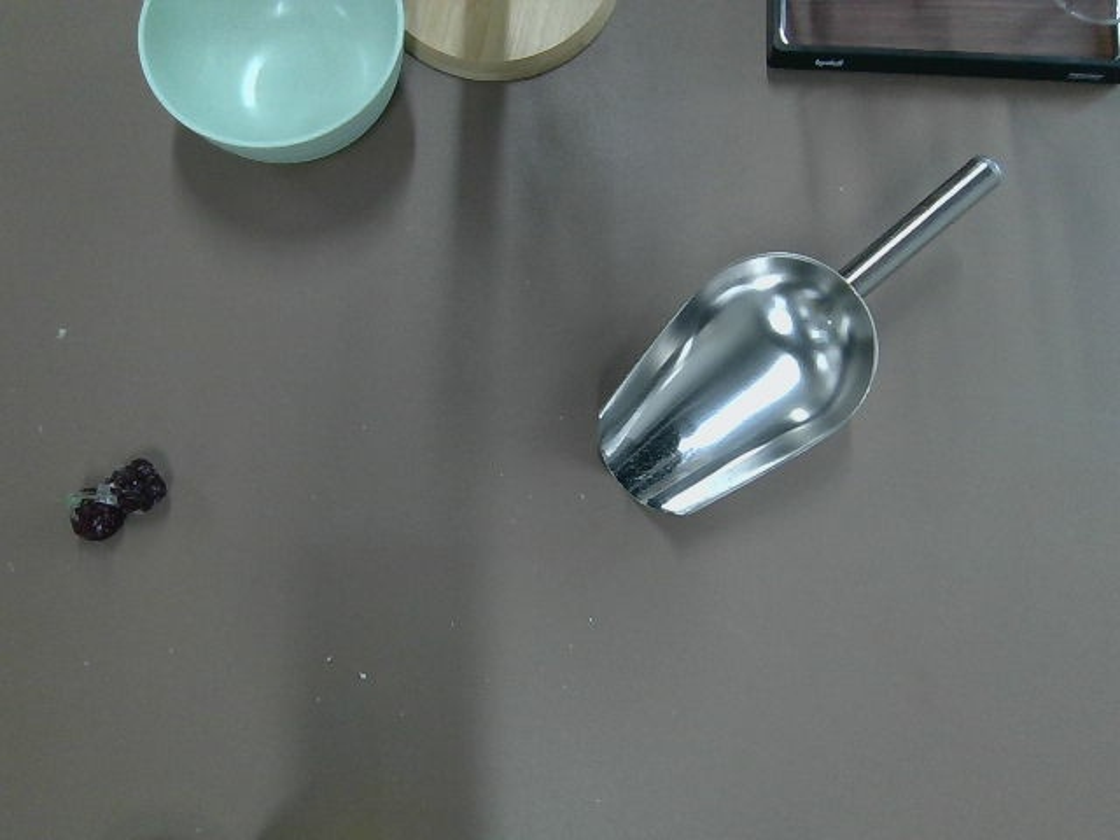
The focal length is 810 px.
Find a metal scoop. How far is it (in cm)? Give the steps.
Pixel: (760, 368)
Edges: (764, 254), (858, 407)
Span in the image = √((858 - 764)² + (407 - 254)²) = 180 px
True span ≈ 9.0 cm
Depth = focal length × true span / span in the image = 810 × 9.0 / 180 = 40.5 cm
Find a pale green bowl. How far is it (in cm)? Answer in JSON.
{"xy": [277, 79], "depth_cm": 45.6}
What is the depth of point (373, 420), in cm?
43.1
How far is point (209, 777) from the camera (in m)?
0.400
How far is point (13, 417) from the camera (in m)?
0.430
